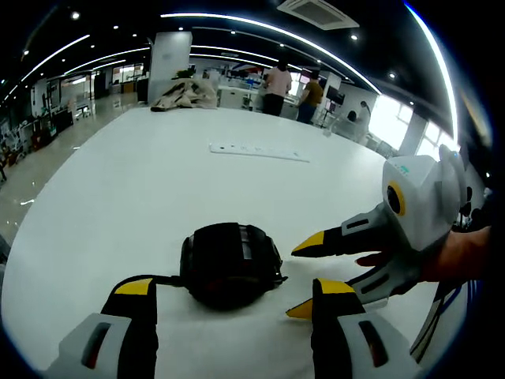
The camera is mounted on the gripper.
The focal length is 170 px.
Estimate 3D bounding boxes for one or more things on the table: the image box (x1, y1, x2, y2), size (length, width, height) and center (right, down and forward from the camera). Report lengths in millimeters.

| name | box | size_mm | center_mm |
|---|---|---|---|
| black headlamp | [180, 223, 287, 309] | [87, 45, 85] | [-18, 75, 135] |

